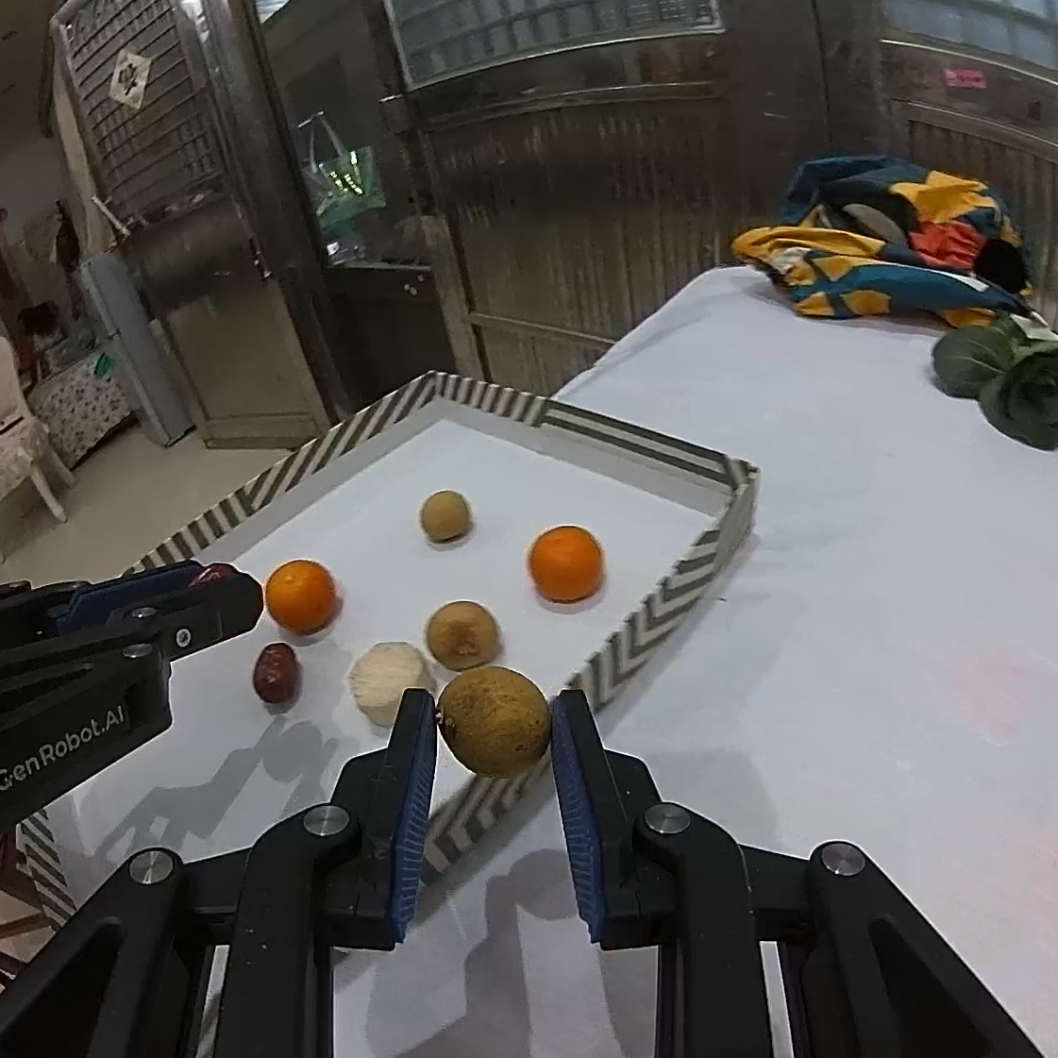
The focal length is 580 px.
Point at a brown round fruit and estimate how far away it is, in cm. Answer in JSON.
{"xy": [495, 715], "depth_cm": 11.4}
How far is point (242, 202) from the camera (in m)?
1.443
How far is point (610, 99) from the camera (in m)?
0.609
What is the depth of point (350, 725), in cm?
22.3
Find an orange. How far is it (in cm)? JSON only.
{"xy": [563, 558], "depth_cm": 23.3}
